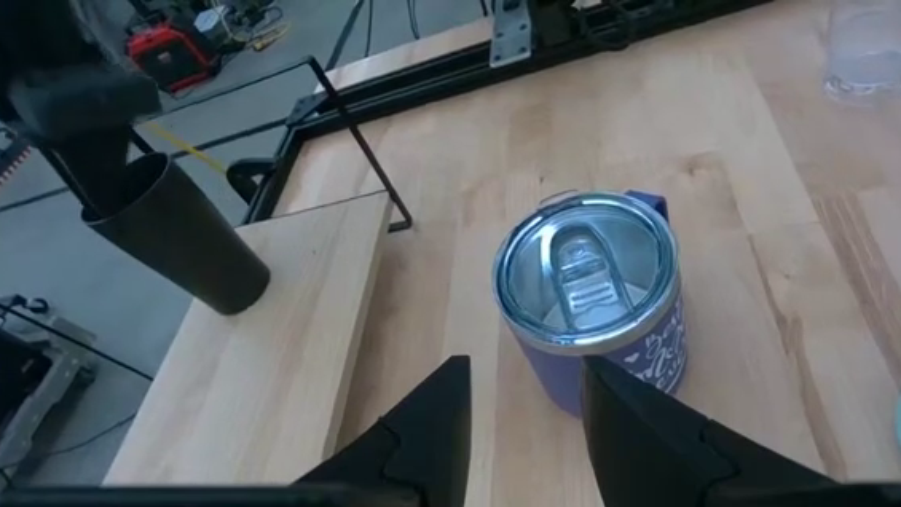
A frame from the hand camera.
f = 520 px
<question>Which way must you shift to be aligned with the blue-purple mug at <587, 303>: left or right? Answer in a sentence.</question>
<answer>From the hand's current position, the blue-purple mug at <587, 303> is to the right.</answer>
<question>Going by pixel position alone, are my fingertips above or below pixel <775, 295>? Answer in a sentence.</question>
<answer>In the picture, the fingertips are below pixel <775, 295>.</answer>
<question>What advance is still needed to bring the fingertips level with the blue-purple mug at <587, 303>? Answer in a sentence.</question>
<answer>Looking down the gripper's axis, the fingertips are behind the blue-purple mug at <587, 303> by 149 millimeters.</answer>
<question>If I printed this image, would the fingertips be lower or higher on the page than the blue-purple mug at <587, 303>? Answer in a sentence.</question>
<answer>In the image, the fingertips appear lower than the blue-purple mug at <587, 303>.</answer>
